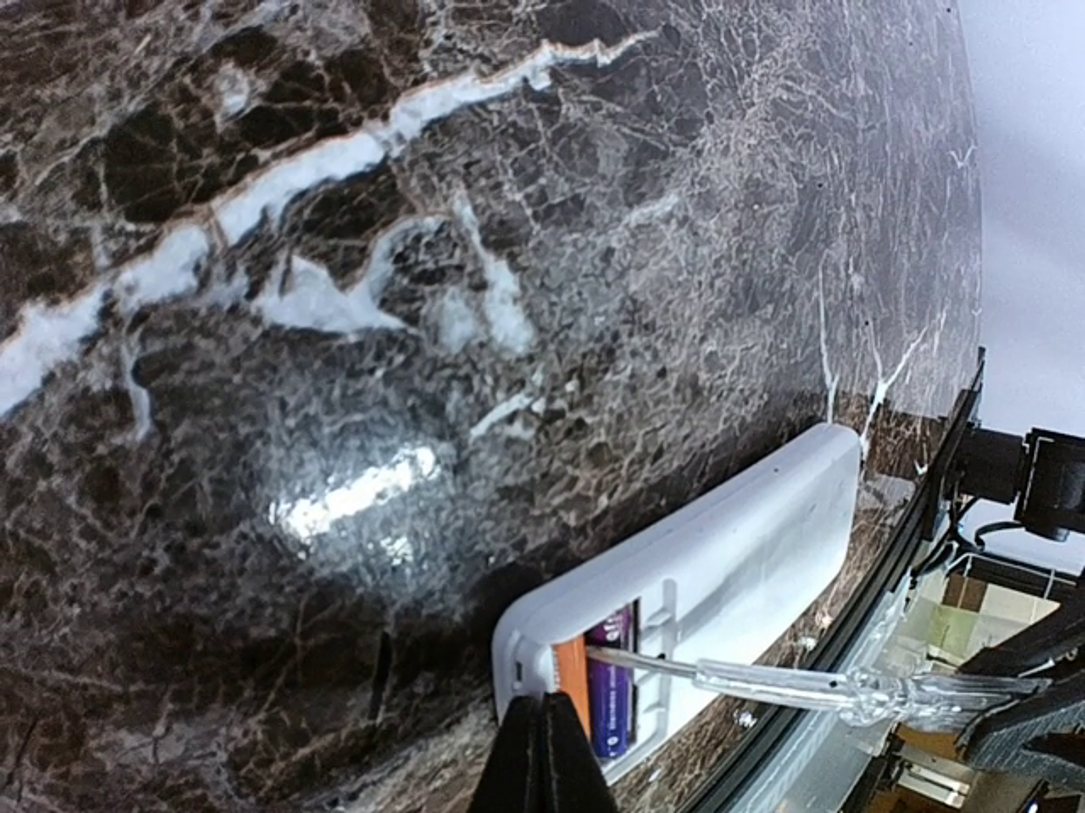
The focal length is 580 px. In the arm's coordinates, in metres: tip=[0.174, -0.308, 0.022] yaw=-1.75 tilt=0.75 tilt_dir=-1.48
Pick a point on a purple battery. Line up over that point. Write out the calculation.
Purple battery: pixel (607, 681)
Going straight down, the gripper lands at: (495, 682)
Error right in the image ~ 0.015 m
Error up in the image ~ 0.001 m
Image right, in the arm's axes = (cos(yaw), sin(yaw)) = (cos(-1.75), sin(-1.75)) = (-0.178, -0.984)
Image up, in the arm's axes = (-sin(yaw), cos(yaw)) = (0.984, -0.178)
Move = error right * image right + error up * image up = 0.015 * (-0.178, -0.984) + 0.001 * (0.984, -0.178) = (-0.002, -0.015) m
New position = tip + move = (0.174, -0.308) + (-0.002, -0.015) = (0.172, -0.323) m
Length of the move = sqrt((-0.002)**2 + (-0.015)**2) = 0.015 m
Lined up to begin with (within 0.02 m)? 0.015 < 0.02, so yes
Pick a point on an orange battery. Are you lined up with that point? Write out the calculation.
Orange battery: pixel (570, 659)
Going straight down, the gripper lands at: (495, 682)
Error right in the image ~ 0.006 m
Error up in the image ~ 0.010 m
Image right, in the arm's axes = (cos(yaw), sin(yaw)) = (cos(-1.75), sin(-1.75)) = (-0.178, -0.984)
Image up, in the arm's axes = (-sin(yaw), cos(yaw)) = (0.984, -0.178)
Move = error right * image right + error up * image up = 0.006 * (-0.178, -0.984) + 0.010 * (0.984, -0.178) = (0.009, -0.008) m
New position = tip + move = (0.174, -0.308) + (0.009, -0.008) = (0.183, -0.316) m
Length of the move = sqrt(0.009**2 + (-0.008)**2) = 0.012 m
Lined up (within 0.02 m)? 0.012 < 0.02, so yes
